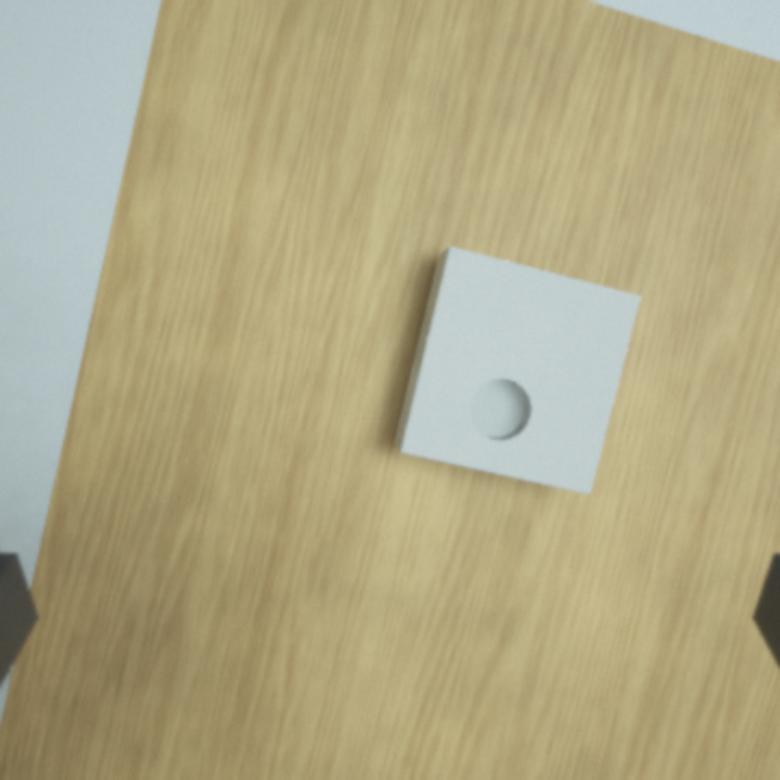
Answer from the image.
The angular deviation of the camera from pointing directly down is 6 degrees.
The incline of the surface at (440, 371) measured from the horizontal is 0 degrees.
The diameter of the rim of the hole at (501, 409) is 26 millimeters.
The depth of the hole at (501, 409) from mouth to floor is 11 millimeters.
